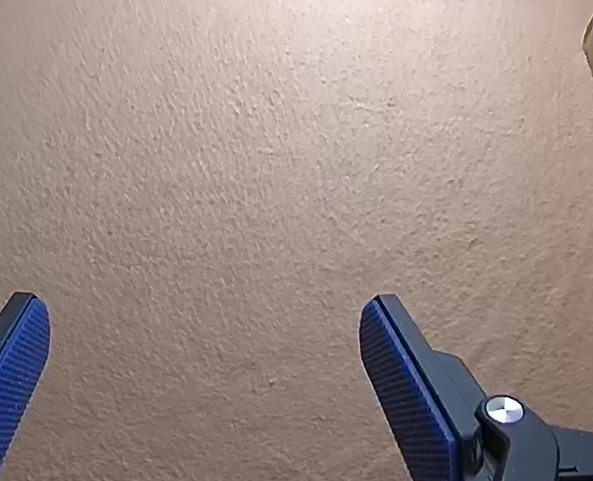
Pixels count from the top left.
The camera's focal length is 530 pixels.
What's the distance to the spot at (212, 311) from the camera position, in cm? 24.4
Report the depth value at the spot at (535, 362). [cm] 23.1
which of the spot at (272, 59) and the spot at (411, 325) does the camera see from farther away spot at (272, 59)
